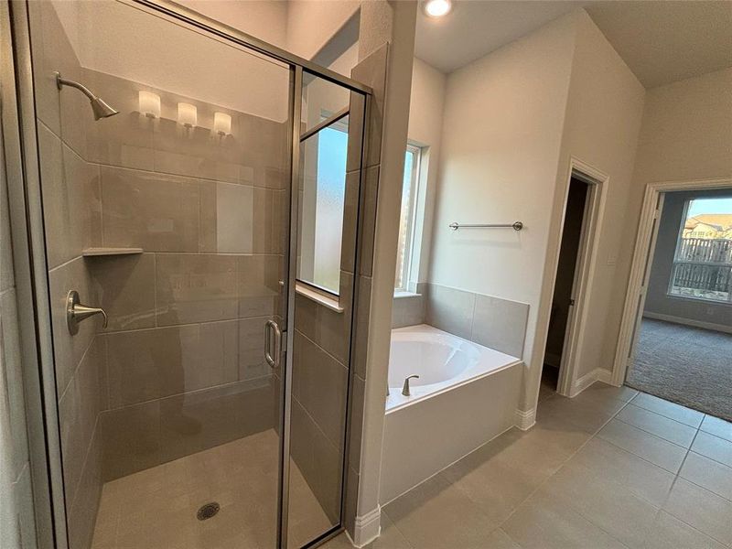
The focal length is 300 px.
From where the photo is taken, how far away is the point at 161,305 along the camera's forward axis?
1643 mm

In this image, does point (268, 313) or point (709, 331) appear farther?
point (709, 331)

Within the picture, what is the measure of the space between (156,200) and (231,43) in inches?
34.7

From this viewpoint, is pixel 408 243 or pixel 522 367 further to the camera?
pixel 408 243

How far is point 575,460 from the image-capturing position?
1917mm

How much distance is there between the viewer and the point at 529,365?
220cm

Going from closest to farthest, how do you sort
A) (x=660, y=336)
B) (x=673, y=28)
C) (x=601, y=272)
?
(x=673, y=28) < (x=601, y=272) < (x=660, y=336)

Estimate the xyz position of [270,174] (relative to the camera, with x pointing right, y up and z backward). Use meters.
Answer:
(-0.55, 0.58, -1.74)

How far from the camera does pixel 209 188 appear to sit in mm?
1686

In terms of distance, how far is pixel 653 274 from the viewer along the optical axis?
5.97 m

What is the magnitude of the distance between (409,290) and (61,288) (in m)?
2.48

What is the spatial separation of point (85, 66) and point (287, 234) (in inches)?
46.6

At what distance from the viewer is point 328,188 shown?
157 centimetres

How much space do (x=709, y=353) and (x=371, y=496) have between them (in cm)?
540

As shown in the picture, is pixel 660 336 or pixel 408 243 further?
pixel 660 336

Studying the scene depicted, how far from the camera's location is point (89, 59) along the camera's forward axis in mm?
1330

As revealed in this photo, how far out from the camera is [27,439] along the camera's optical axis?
26.9 inches

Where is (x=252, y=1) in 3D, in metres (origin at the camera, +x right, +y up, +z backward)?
(-0.69, 1.67, -1.84)

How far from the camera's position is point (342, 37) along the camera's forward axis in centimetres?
142

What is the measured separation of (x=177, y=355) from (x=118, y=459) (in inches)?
23.1

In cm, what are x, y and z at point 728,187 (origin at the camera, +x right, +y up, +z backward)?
(292, 70, -244)

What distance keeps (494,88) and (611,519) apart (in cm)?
280

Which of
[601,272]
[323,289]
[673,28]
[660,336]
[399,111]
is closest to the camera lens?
[399,111]
